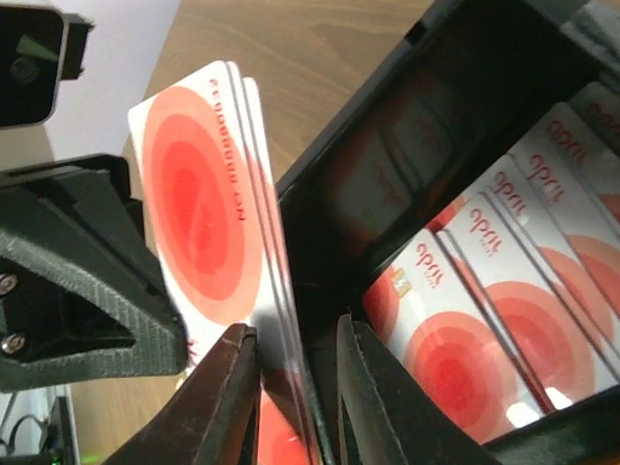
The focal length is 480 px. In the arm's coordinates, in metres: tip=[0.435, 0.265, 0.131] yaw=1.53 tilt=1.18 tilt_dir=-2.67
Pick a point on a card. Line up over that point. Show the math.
Card: at (564, 360)
Going straight down, the gripper lands at: (298, 348)
Gap right in the image ~ 0.009 m
Gap up in the image ~ 0.004 m
Image right, in the arm's axes = (cos(yaw), sin(yaw)) = (cos(1.53), sin(1.53)) = (0.041, 0.999)
Image up, in the arm's axes = (-sin(yaw), cos(yaw)) = (-0.999, 0.041)
Move = gap right * image right + gap up * image up = 0.009 * (0.041, 0.999) + 0.004 * (-0.999, 0.041) = (-0.004, 0.009) m
Target = tip + move = (0.435, 0.265) + (-0.004, 0.009) = (0.431, 0.274) m
Length of the move = sqrt((-0.004)**2 + 0.009**2) = 0.010 m
Lined up already (within 0.02 m)? 0.010 < 0.02, so yes
